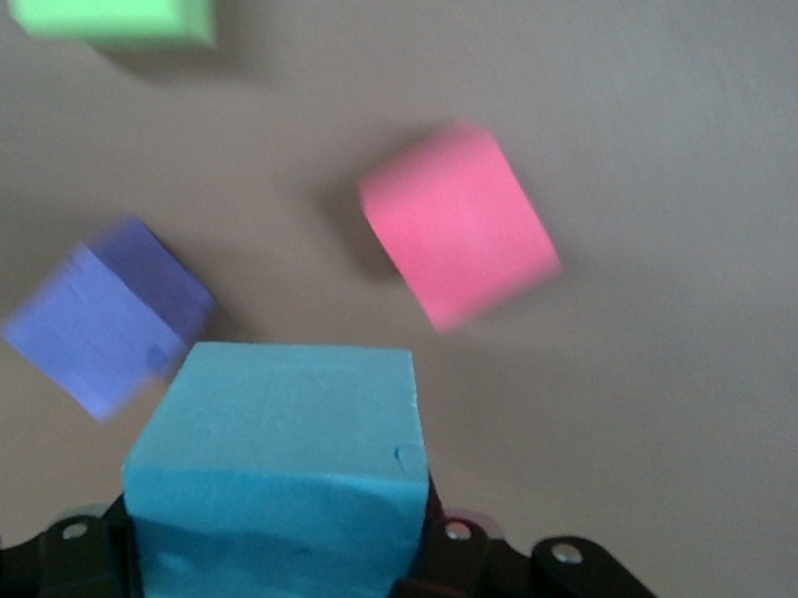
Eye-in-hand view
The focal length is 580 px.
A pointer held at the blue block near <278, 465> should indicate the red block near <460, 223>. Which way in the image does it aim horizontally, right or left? Right
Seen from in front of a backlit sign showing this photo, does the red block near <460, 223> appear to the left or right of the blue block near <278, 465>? Right
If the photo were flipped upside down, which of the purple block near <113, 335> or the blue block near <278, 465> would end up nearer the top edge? The blue block
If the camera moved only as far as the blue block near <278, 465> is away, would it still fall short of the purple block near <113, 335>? Yes
